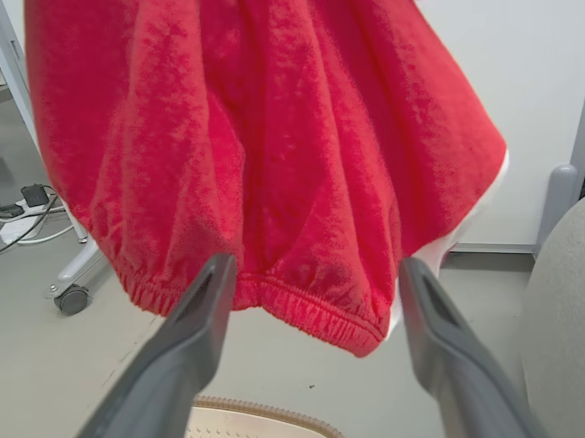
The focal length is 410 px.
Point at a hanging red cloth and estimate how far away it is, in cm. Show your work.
Pixel: (256, 115)
Opposite edges: (40, 151), (506, 151)
Size in pixels = 506 - 40 = 466 px
Physical size ≈ 17.6 cm
Depth = focal length * physical size / size in pixels = 410 * 17.6 / 466 = 15.5 cm
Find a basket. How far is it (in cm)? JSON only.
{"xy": [290, 415], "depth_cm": 43.3}
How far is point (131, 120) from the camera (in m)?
0.127
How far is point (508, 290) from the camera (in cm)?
79.3
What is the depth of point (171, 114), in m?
0.127
